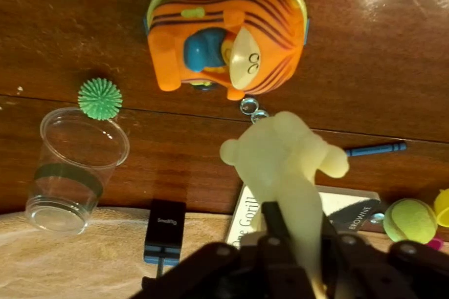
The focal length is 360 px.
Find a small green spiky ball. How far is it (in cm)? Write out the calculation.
Pixel: (100, 100)
Edge pixels: (85, 113), (114, 85)
Apparent span = sqrt((114 - 85)**2 + (113 - 85)**2) = 40 px
Actual span ~ 3.7 cm
Distance from the camera = focal length * actual span / apparent span = 360 * 3.7 / 40 = 33.3 cm
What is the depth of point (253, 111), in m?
0.36
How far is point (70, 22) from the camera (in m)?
0.30
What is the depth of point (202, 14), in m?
0.24
